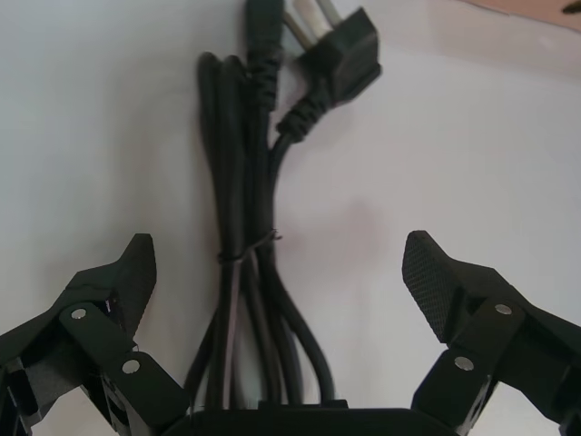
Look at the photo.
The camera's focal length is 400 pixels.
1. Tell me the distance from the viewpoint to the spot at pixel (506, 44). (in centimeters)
22.1 cm
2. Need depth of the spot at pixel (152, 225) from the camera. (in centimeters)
16.0 cm
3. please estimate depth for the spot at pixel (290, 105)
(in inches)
6.7 in
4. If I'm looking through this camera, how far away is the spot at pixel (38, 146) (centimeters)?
14.4 cm
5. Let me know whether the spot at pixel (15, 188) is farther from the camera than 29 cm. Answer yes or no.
No
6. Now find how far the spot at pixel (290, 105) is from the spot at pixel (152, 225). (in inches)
3.1 in
